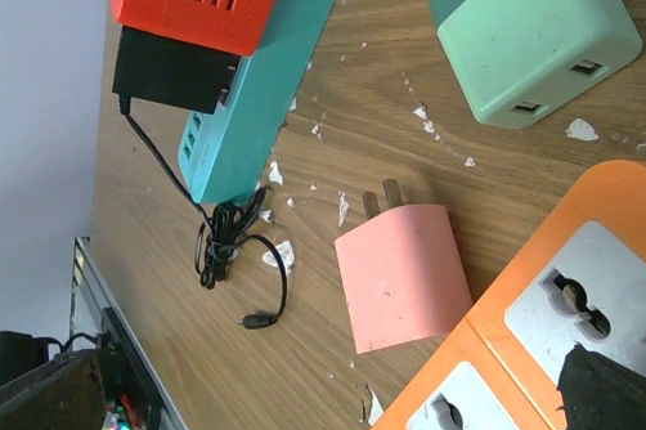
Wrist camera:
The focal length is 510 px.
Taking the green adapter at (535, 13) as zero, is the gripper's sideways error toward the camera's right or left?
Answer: left
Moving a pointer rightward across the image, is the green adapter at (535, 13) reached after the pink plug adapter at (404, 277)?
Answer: yes
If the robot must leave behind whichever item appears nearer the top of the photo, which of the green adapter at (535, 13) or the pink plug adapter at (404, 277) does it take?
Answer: the pink plug adapter
